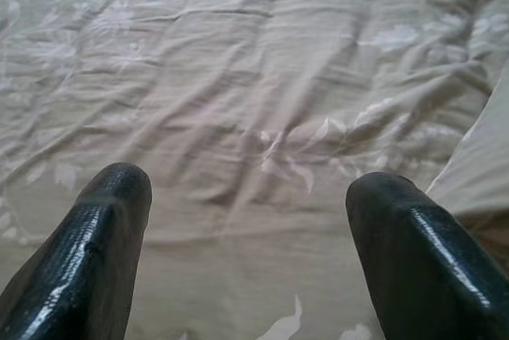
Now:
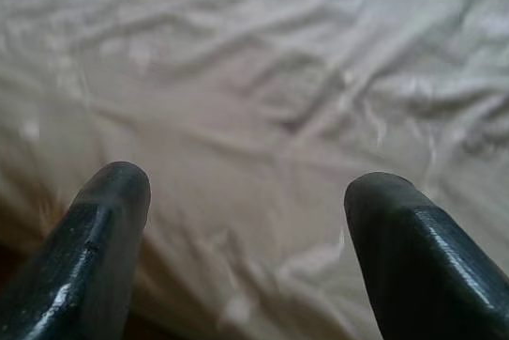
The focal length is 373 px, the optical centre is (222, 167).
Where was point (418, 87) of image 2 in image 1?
[331, 125]
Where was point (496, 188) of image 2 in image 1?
hidden
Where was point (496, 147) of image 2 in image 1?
[419, 162]
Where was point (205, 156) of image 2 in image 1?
[148, 260]
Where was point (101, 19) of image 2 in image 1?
[21, 150]
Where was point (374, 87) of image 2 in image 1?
[291, 138]
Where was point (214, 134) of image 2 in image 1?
[151, 235]
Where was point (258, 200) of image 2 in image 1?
[209, 290]
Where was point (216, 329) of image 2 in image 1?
out of view
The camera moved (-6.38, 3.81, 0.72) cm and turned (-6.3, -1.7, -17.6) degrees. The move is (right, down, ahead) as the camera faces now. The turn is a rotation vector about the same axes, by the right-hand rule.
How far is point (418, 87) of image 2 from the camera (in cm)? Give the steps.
In image 1: (331, 125)
Lens distortion: small
Corrected for the turn = (331, 125) rotated by (6.3, 1.7, 17.6) degrees = (359, 121)
Disparity in x = 359 − 418 = -59 px
Pixels from centre = 359 − 222 = 137 px
Depth = (focal length × move right − pixels from centre × move ahead) ÷ disparity = (373 × (-6.38) − 137 × 0.72) ÷ (-59) = (-2379.74 − 98.64) ÷ (-59) = -2478.38 ÷ (-59) = 42.0 cm
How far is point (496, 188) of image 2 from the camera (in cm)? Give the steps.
In image 1: hidden, so can't triangulate
Estimated depth ≈ 35.6 cm
